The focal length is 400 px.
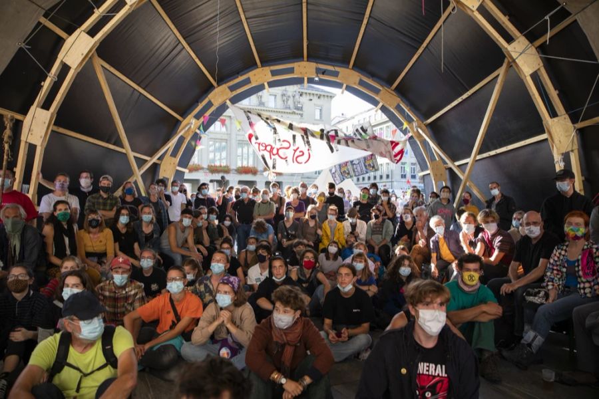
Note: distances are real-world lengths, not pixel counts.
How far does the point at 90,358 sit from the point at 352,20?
9149 millimetres

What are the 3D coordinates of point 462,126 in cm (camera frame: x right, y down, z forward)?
(411, -183, 1009)

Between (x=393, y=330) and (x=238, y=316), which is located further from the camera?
(x=238, y=316)

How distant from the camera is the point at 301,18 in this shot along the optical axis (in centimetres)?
991

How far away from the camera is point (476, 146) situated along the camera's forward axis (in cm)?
823

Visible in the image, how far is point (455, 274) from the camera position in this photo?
211 inches

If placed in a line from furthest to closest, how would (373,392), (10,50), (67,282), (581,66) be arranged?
(581,66)
(10,50)
(67,282)
(373,392)

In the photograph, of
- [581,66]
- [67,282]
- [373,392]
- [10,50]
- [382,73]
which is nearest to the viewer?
[373,392]

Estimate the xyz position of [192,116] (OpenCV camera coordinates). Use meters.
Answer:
(-3.06, -2.37, 11.48)

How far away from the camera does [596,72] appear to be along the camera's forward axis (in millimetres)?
5887

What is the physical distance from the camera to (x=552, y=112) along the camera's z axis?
6.91 m

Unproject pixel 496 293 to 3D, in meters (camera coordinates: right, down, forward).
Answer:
(2.54, 1.21, 5.16)

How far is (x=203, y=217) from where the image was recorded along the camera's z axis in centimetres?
817

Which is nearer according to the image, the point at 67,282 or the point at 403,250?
the point at 67,282

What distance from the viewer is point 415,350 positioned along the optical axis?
8.16ft

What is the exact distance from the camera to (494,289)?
5176 millimetres

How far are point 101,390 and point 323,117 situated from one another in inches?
1657

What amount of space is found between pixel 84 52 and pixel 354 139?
22.5 feet

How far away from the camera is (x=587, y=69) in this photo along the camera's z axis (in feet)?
19.7

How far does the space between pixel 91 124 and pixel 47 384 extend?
7004 millimetres

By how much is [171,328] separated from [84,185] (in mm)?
4015

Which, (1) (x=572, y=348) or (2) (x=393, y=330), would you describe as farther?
(1) (x=572, y=348)

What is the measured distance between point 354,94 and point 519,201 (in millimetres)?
6332
